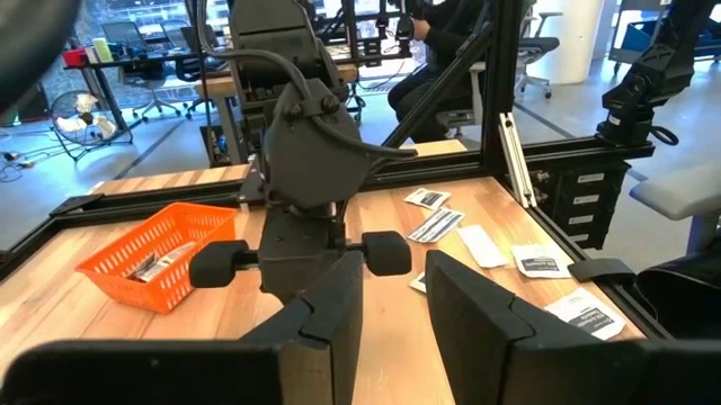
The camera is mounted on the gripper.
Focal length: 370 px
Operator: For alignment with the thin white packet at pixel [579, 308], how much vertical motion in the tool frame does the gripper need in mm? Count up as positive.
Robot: -165
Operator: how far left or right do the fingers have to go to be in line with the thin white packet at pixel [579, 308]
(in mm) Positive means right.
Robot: 206
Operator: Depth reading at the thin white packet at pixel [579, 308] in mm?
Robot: 362
